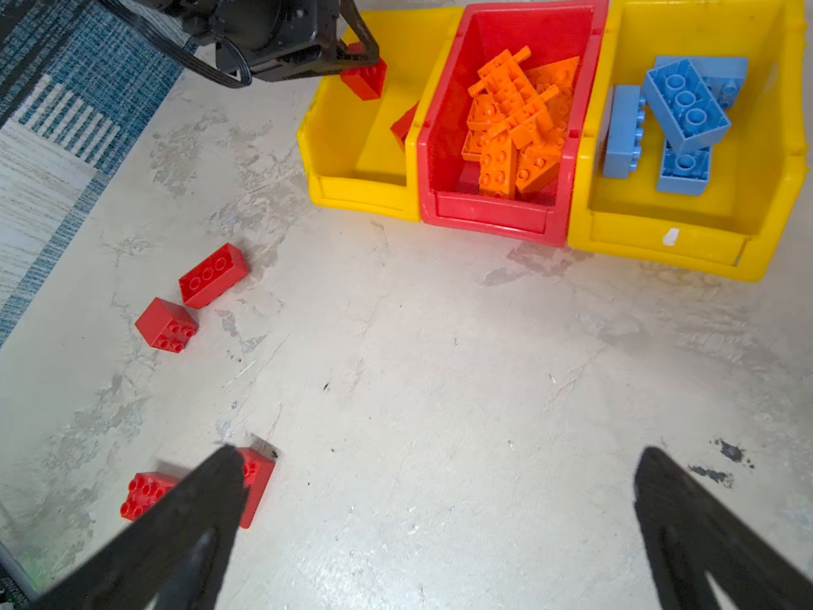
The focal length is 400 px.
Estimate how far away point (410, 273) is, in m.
0.361
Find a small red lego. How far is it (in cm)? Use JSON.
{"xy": [222, 269], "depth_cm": 40.3}
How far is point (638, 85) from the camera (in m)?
0.322
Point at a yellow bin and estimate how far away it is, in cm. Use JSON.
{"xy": [716, 232], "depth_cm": 25.4}
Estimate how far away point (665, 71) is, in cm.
30.4
